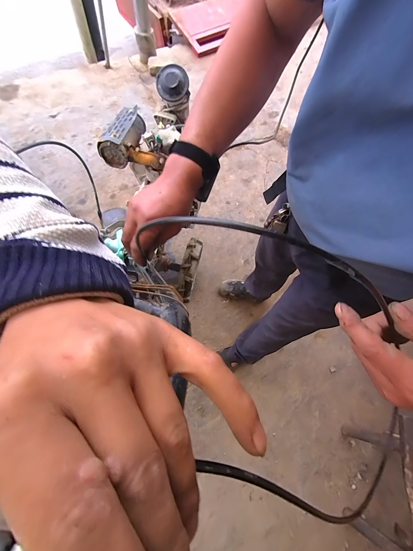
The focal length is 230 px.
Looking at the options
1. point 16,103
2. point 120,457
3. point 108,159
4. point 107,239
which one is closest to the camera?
point 120,457

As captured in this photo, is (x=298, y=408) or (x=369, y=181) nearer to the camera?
(x=369, y=181)

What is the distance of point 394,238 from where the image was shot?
9.04 inches

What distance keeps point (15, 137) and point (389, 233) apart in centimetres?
255.5

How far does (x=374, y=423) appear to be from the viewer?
43.92 inches

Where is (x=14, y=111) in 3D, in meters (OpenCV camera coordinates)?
(-1.536, -1.305, 1.814)

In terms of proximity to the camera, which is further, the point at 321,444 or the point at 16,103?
the point at 16,103

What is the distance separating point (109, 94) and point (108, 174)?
2.721ft

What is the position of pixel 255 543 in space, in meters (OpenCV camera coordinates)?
(0.210, 1.144, 0.973)

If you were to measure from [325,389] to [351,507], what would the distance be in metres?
0.455

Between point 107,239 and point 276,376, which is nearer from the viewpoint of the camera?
point 107,239

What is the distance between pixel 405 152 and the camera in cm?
18.9

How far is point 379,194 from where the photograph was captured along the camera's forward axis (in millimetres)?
226

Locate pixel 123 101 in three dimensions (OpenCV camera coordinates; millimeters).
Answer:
(-691, -1441, 1886)

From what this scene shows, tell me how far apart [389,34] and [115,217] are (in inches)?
60.27

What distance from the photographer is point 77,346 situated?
76 mm

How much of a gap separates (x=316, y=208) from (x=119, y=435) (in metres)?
0.321

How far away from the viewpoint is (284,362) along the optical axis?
1197 millimetres

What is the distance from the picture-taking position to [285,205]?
55.5 centimetres

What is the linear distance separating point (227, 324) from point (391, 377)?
1.092 meters

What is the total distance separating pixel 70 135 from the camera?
67.77 inches

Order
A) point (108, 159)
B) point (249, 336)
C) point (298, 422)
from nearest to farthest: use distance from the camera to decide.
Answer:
point (108, 159) < point (249, 336) < point (298, 422)

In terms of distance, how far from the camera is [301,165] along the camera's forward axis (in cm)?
28.9
